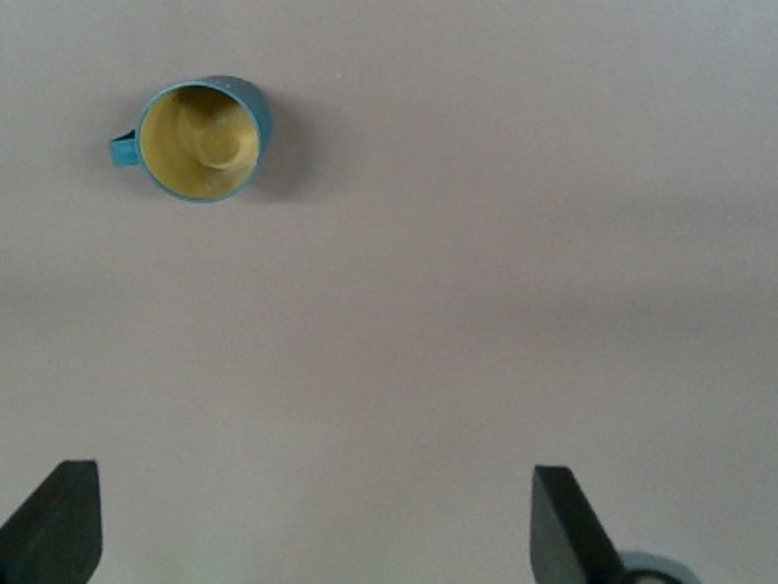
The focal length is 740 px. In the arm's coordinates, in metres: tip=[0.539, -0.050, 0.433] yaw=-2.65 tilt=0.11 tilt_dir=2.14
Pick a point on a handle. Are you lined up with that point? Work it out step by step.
Handle: pixel (124, 149)
Where the gripper would land: (347, 164)
Gap right in the picture ≈ -0.152 m
Gap up in the picture ≈ 0.025 m
Picture right, in the arm's axes = (cos(yaw), sin(yaw)) = (cos(-2.65), sin(-2.65)) = (-0.882, -0.472)
Picture up, in the arm's axes = (-sin(yaw), cos(yaw)) = (0.472, -0.882)
Move = gap right · picture right + gap up · picture up = -0.152 · (-0.882, -0.472) + 0.025 · (0.472, -0.882) = (0.146, 0.050) m
Goal = tip + move = (0.539, -0.050) + (0.146, 0.050) = (0.685, 0.000) m
Distance to move = √(0.146² + 0.050²) = 0.154 m
Lined up (within 0.02 m)? 0.154 ≥ 0.02, so no
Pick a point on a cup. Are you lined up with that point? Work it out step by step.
Cup: pixel (200, 139)
Where the gripper would land: (347, 164)
Gap right in the picture ≈ -0.116 m
Gap up in the picture ≈ 0.021 m
Picture right, in the arm's axes = (cos(yaw), sin(yaw)) = (cos(-2.65), sin(-2.65)) = (-0.882, -0.472)
Picture up, in the arm's axes = (-sin(yaw), cos(yaw)) = (0.472, -0.882)
Move = gap right · picture right + gap up · picture up = -0.116 · (-0.882, -0.472) + 0.021 · (0.472, -0.882) = (0.112, 0.036) m
Goal = tip + move = (0.539, -0.050) + (0.112, 0.036) = (0.651, -0.014) m
Distance to move = √(0.112² + 0.036²) = 0.118 m
Lined up (within 0.02 m)? 0.118 ≥ 0.02, so no
